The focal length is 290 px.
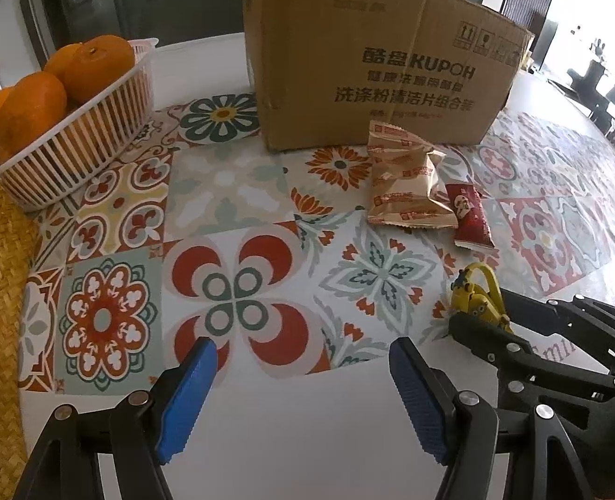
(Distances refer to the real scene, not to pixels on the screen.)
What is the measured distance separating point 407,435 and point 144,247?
0.20m

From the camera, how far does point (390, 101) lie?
0.643ft

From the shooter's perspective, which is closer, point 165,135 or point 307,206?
point 307,206

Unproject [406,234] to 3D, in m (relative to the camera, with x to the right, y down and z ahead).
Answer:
(0.069, -0.011, 0.192)

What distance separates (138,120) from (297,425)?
0.29 metres

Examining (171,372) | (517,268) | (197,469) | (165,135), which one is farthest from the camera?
(165,135)

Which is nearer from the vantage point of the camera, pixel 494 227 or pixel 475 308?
pixel 475 308

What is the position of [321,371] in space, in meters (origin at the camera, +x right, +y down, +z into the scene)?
(0.007, 0.064, 0.143)

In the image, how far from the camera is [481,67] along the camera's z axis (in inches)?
6.59

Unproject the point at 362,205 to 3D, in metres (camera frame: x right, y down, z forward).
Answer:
(0.039, -0.032, 0.200)

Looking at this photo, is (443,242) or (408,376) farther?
(443,242)

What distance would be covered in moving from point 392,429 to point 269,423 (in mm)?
65

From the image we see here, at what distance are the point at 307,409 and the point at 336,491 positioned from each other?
0.164 ft

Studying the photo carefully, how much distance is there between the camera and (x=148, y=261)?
17.0 centimetres

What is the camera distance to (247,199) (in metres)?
0.20

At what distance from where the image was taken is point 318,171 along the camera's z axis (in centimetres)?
21.9

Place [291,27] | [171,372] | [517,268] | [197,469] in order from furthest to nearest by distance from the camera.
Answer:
[517,268], [291,27], [197,469], [171,372]

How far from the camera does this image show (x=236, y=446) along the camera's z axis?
119mm

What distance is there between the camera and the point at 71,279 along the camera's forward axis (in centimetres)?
15.9

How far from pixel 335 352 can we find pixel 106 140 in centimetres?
25.4

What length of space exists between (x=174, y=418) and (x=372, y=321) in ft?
0.39

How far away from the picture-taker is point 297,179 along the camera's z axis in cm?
21.2

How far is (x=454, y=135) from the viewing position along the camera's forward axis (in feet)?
0.79
